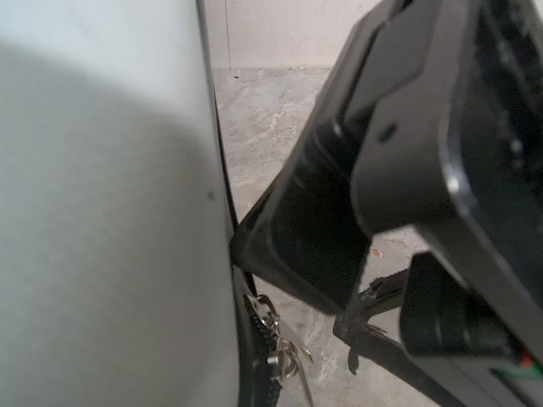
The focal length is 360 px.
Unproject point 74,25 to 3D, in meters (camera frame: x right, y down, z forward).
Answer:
(-0.025, -0.022, 0.053)

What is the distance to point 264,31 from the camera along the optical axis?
502 mm

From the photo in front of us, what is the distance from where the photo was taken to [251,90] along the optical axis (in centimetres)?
43.5

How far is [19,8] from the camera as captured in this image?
5.0 cm

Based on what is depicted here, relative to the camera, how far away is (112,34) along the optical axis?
57 mm

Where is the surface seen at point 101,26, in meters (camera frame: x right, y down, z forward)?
(-0.023, -0.023, 0.056)

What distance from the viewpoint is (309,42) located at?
51.3 centimetres

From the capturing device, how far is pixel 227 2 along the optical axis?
48.1 centimetres

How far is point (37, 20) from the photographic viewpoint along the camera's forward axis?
51mm

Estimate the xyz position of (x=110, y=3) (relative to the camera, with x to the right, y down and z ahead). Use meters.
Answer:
(-0.022, -0.026, 0.057)

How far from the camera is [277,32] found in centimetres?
50.4

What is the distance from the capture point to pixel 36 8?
0.168 feet
